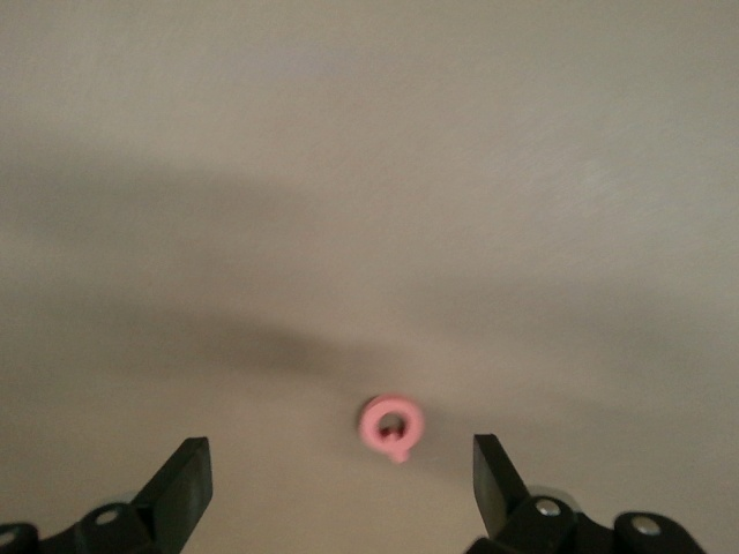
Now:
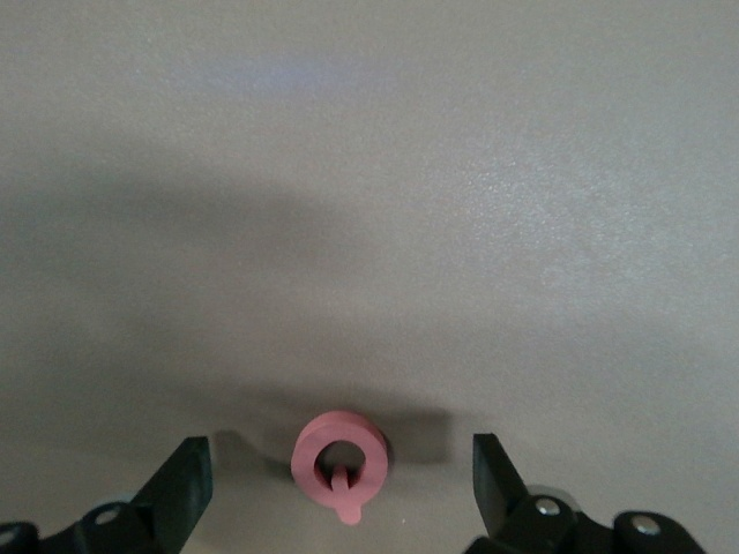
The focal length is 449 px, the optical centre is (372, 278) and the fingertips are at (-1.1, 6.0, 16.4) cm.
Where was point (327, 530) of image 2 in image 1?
[378, 465]
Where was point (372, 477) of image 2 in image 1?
[413, 431]
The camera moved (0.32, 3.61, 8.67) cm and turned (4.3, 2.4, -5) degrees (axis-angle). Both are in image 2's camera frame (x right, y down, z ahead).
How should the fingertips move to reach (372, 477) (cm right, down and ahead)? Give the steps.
In image 1: (413, 431)
Lens distortion: small
Without the rotation = (413, 431) rotated by (-4.3, -2.4, 5) degrees = (380, 472)
Shift in x = 380 - 372 = 8 px, too small to triangulate
Depth by eye: about 15.2 cm
Right of the camera = (x - centre x) * depth / focal length = (372 - 372) * 15.2 / 449 = 0.0 cm
Down from the camera = (y - centre y) * depth / focal length = (477 - 278) * 15.2 / 449 = 6.7 cm
Offset = (right, down, depth) - fingertips = (0.0, 6.7, 15.2) - (-1.1, 6.0, 16.4) = (1.1, 0.7, -1.2) cm
Is that point where the fingertips would close? yes
